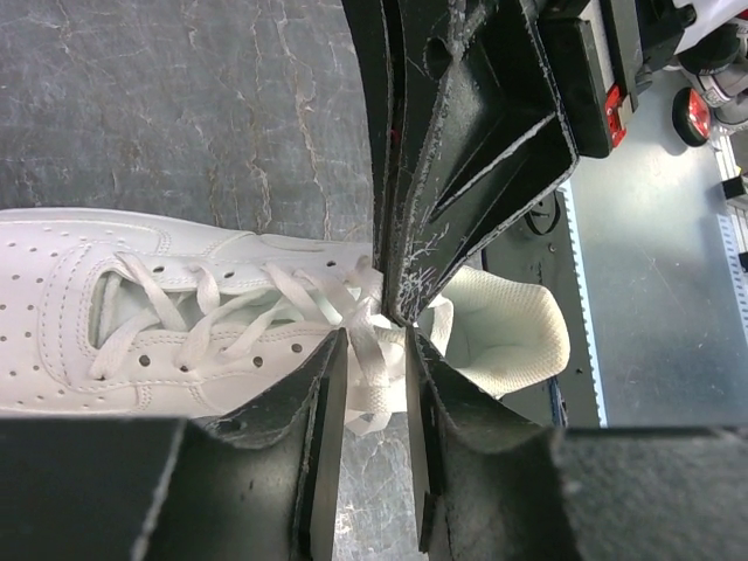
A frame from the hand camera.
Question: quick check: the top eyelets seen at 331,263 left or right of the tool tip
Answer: left

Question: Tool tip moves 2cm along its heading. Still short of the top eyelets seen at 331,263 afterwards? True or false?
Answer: true

